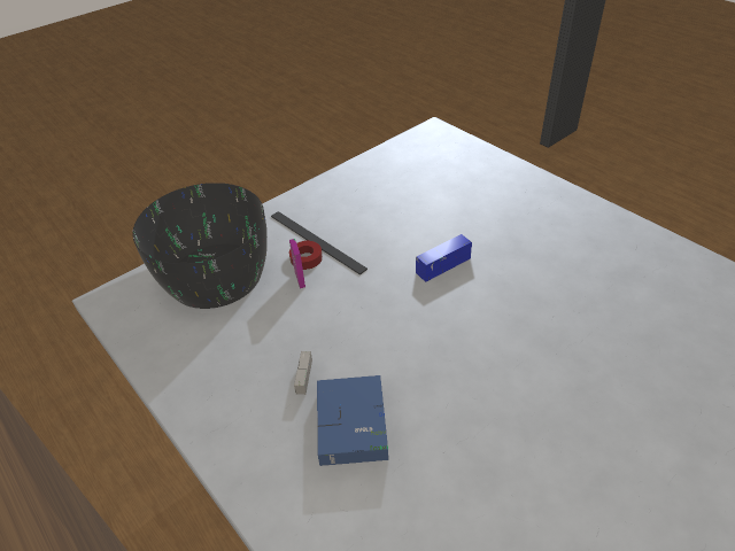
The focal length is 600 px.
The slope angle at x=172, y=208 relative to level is 86°.
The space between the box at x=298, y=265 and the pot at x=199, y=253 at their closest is 0.040 m.
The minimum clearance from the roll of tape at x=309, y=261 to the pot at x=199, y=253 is 0.045 m.
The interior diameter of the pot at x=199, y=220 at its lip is 0.220 m.
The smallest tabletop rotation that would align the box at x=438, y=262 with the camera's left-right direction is 34°.
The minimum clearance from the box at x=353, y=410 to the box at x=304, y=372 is 0.019 m.
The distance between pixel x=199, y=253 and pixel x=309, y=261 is 0.227 m.
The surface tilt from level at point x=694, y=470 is 0°.
